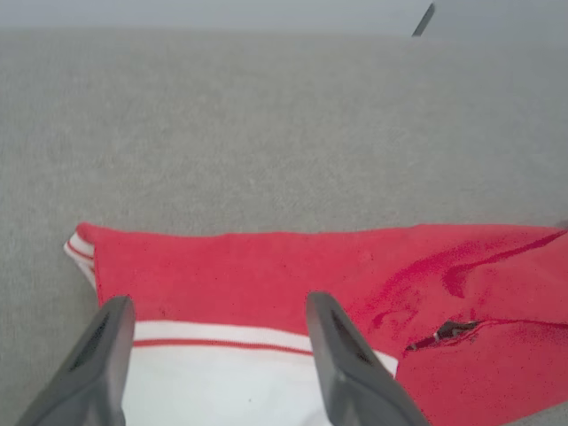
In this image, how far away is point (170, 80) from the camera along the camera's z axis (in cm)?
36.1

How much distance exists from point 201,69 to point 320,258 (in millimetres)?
200

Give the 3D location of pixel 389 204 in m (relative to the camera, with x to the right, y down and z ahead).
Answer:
(0.080, -0.006, 0.347)

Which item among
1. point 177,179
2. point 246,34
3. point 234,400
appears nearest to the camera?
point 234,400

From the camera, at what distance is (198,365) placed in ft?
0.760

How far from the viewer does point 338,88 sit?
41.1 centimetres

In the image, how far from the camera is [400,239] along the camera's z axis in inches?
12.64

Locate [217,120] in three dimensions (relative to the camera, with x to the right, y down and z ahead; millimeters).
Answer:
(-53, -73, 346)

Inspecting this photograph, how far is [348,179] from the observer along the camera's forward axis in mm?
350

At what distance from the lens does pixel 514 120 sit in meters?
0.460

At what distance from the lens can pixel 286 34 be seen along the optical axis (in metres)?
0.442

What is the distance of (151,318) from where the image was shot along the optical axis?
0.236 metres

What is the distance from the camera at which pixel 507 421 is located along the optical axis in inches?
11.28

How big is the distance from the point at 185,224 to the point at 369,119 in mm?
199

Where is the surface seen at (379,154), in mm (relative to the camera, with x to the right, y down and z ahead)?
(78, -48, 374)

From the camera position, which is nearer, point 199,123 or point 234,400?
point 234,400

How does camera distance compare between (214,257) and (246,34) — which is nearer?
(214,257)

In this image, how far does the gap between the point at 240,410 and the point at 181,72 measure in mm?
275

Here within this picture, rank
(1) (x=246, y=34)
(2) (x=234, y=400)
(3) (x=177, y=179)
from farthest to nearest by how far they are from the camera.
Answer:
1. (1) (x=246, y=34)
2. (3) (x=177, y=179)
3. (2) (x=234, y=400)

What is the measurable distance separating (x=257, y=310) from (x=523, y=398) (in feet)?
0.608

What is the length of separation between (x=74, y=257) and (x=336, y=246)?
17.1 centimetres

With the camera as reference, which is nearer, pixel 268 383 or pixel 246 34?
pixel 268 383

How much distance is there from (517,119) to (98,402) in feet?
1.603
